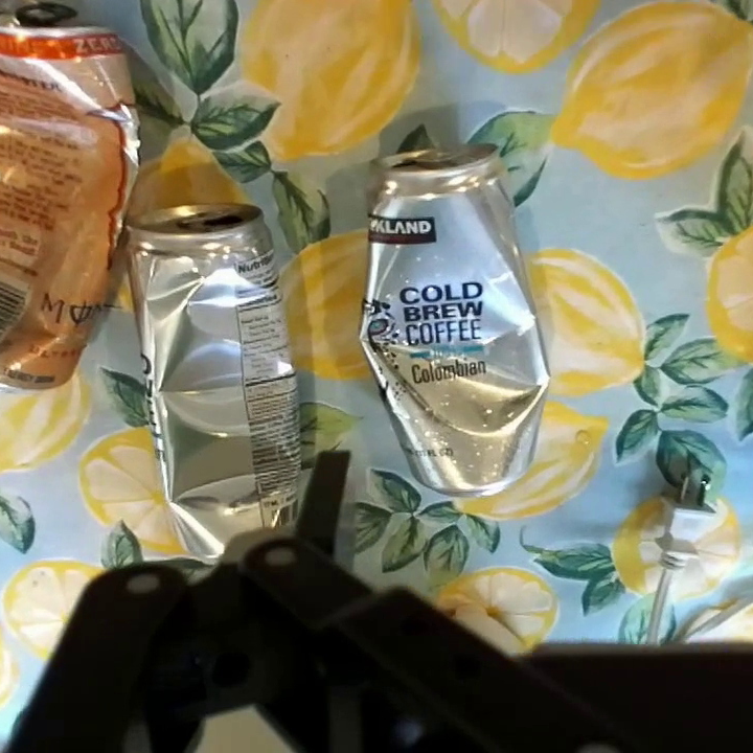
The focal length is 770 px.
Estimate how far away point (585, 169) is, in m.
0.341
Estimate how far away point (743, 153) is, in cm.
34.5
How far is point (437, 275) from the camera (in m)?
0.308
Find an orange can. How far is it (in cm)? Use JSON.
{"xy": [29, 199], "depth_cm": 30.8}
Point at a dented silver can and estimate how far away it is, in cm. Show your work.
Location: (457, 324)
Edge pixels: (361, 342), (532, 304)
Size in the image = sqrt((532 - 361)^2 + (342 - 304)^2) = 175 px
Real size: about 7.5 cm
Depth = focal length * real size / size in the image = 770 * 7.5 / 175 = 33.0 cm
